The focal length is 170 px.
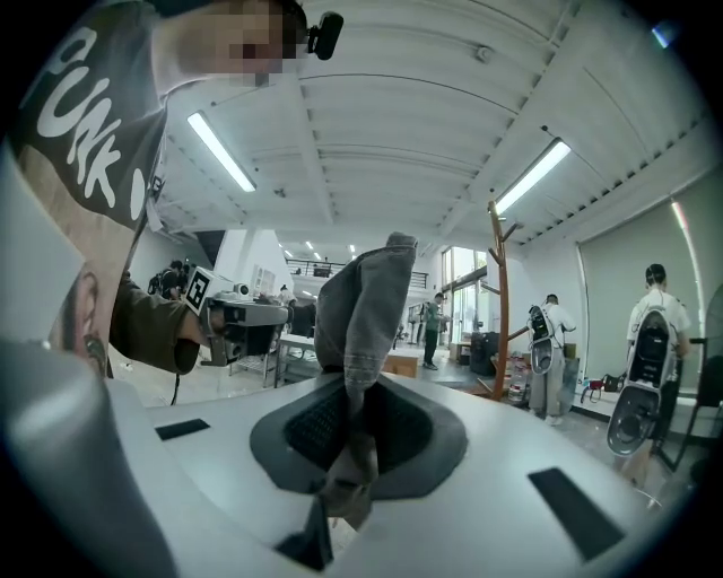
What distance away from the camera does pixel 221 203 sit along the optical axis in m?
2.373

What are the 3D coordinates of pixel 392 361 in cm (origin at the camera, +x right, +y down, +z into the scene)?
(40.8, 101.0, 220.6)

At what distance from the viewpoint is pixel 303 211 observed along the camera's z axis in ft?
9.301

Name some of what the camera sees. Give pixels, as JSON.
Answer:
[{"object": "cap", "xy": [359, 311]}]

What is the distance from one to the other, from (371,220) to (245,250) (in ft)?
7.751

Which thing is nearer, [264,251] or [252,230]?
[252,230]

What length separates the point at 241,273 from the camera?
2714 millimetres

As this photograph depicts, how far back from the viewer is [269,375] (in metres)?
2.410

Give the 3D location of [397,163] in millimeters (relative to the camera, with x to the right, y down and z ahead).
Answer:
(393, -1426, 1680)

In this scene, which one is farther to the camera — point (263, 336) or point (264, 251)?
point (264, 251)

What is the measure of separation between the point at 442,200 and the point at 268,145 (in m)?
2.344

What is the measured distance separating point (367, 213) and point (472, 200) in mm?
1628

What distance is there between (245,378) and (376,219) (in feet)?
11.180

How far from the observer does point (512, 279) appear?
3050mm

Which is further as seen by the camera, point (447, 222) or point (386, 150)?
point (447, 222)

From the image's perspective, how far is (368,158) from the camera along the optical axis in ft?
5.485

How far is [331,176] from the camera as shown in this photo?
1995 mm

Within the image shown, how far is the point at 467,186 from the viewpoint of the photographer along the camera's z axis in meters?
1.805
